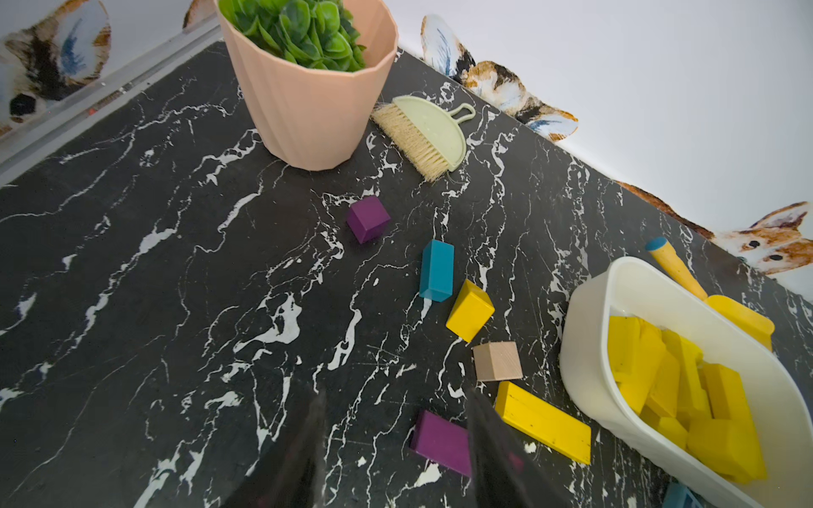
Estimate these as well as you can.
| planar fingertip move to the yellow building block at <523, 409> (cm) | right: 11.2, down: 14.6 |
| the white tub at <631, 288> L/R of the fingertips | right |
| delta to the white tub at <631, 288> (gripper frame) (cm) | right: 26.4, down: 9.6, forward: 20.4 |
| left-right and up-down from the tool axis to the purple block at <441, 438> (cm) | right: 3.5, down: 13.8 |
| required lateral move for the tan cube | right |
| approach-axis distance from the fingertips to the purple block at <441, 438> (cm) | 7.4 |
